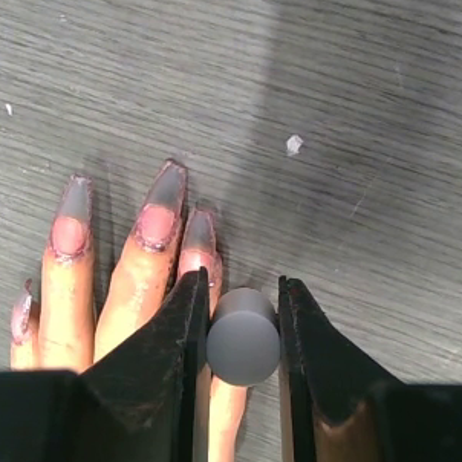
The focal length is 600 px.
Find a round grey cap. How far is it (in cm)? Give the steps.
Location: (244, 337)
Opposite edges: (243, 288), (243, 384)
Size in pixels = 384 − 288 = 96 px
Physical size ≈ 2.1 cm
Depth = focal length × physical size ÷ size in pixels = 600 × 2.1 ÷ 96 = 13.1 cm
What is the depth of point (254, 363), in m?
0.12
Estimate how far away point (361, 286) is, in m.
0.16
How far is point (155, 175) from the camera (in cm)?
15.7
